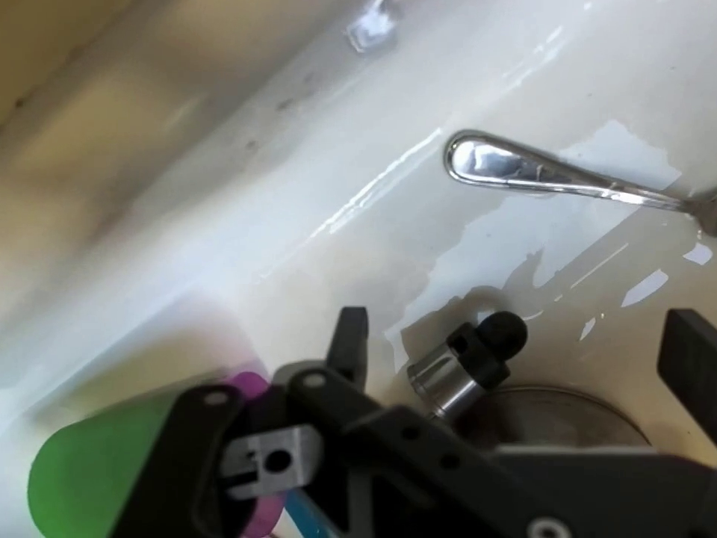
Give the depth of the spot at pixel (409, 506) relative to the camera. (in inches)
3.3 inches
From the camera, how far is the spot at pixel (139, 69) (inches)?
9.8 inches
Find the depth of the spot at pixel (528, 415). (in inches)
11.0 inches
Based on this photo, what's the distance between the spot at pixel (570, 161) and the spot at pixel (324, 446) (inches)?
8.1 inches
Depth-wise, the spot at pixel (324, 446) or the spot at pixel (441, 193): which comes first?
the spot at pixel (324, 446)
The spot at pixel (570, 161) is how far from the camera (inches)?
10.3 inches
